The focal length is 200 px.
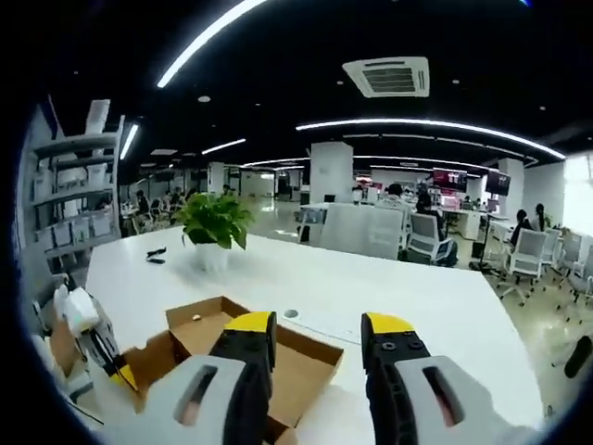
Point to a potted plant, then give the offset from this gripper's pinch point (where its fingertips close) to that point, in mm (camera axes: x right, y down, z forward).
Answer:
(215, 222), offset (-385, -67, 559)

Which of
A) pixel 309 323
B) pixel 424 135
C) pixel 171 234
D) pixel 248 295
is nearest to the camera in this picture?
pixel 309 323

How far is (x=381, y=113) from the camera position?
3047 millimetres

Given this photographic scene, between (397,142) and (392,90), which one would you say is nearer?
(392,90)

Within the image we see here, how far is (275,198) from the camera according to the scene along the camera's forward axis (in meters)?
5.386

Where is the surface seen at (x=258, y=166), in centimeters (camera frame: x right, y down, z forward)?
(-153.3, -170.4, 527.1)

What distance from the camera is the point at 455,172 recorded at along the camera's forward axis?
2.512m

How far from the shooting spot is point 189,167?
4.981 meters

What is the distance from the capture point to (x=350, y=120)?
11.498 feet

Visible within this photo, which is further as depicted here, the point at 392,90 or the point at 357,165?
the point at 357,165

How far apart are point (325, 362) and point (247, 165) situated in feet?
18.527

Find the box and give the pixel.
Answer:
(296, 366)

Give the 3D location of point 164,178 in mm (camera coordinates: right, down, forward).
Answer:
(-4671, -1497, 4719)

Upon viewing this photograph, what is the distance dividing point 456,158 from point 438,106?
3.080 metres

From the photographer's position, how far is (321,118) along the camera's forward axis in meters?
3.552

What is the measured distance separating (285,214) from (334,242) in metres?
4.117

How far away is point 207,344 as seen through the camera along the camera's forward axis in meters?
0.266

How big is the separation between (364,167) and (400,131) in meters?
1.585

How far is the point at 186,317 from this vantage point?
31.0cm

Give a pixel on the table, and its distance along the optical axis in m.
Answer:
(408, 306), 0.526 m
